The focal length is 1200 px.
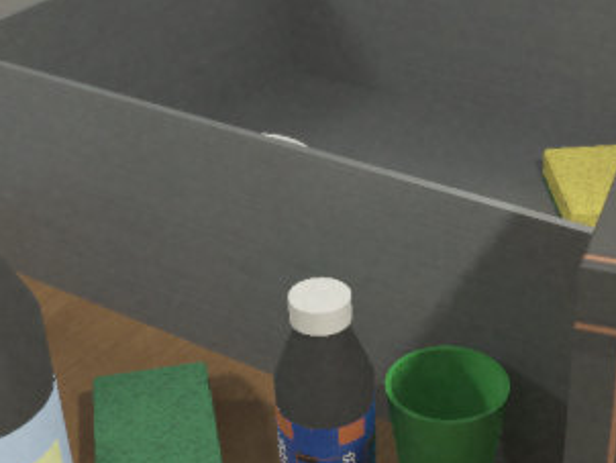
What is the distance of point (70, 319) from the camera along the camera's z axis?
0.83 m

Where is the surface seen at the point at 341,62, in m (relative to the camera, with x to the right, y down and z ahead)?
(0.032, -0.160, 1.134)

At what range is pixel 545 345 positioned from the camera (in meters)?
0.62

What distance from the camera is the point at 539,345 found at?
626mm

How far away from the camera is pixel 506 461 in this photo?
0.68 meters

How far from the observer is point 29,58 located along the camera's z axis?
2.923ft

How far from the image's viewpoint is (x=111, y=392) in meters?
0.71

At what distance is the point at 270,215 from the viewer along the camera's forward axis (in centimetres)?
70.2

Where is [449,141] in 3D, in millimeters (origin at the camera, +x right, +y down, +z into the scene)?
(122, -77, 1030)

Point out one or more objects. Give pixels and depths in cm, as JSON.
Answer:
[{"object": "cup", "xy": [447, 449], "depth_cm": 61.0}, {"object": "sponge", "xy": [156, 447], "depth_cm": 66.9}, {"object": "bottle", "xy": [327, 423], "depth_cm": 58.0}]

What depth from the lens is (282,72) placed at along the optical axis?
1162 millimetres
